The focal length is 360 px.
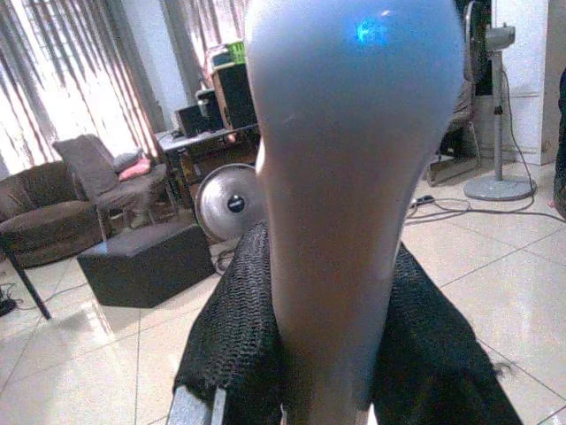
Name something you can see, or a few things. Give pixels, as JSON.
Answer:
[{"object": "pale broom handle", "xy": [354, 177]}]

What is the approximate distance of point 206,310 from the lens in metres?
0.07

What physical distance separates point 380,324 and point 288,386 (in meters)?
0.02

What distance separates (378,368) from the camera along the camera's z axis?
0.07m

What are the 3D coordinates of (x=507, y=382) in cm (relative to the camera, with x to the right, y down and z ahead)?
(59.7, 44.9, 96.8)

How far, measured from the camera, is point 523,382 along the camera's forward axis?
961mm

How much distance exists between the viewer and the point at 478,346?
0.06 meters

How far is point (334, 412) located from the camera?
0.227ft

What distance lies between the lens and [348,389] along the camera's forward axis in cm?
6.6

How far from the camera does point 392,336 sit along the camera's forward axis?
6.4 cm

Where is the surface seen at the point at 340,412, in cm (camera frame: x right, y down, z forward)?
(1.0, 3.8, 6.9)

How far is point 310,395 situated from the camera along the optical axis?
0.218 ft
